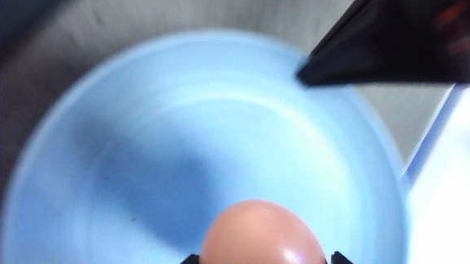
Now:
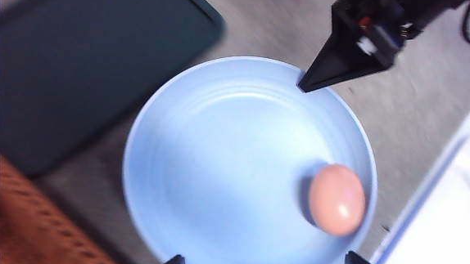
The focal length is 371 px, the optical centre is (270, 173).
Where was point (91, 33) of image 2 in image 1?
out of view
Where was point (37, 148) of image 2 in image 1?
out of view
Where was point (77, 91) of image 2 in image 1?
out of view
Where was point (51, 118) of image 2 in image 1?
out of view
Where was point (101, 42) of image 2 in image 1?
out of view
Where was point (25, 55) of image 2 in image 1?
out of view
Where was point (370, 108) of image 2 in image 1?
hidden
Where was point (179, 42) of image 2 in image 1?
out of view
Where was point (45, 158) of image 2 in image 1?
out of view
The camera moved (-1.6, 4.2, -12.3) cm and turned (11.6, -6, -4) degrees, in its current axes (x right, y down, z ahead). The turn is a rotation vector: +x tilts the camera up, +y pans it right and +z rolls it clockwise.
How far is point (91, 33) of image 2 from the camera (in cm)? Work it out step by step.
Same point in image 1: out of view, so can't triangulate
Estimated depth ≈ 38.4 cm
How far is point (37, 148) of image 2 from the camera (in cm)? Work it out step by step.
Same point in image 1: out of view, so can't triangulate
Estimated depth ≈ 33.6 cm
